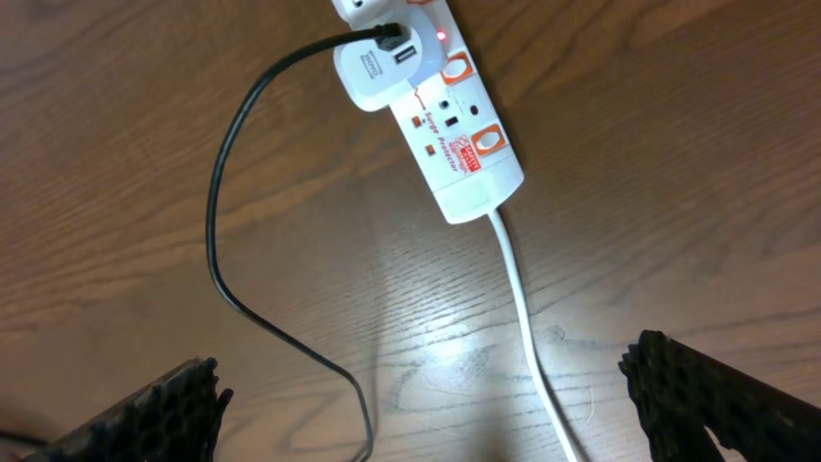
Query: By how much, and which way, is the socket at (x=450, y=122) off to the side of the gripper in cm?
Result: Right by 3.0cm.
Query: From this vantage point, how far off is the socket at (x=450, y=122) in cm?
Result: 29.3cm.
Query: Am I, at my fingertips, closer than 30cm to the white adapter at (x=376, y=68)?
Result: Yes.
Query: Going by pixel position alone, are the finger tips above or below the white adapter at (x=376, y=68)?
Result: Below.
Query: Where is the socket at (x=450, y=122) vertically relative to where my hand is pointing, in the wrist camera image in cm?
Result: Up by 1.8cm.
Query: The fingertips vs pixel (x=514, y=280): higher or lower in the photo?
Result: Lower.
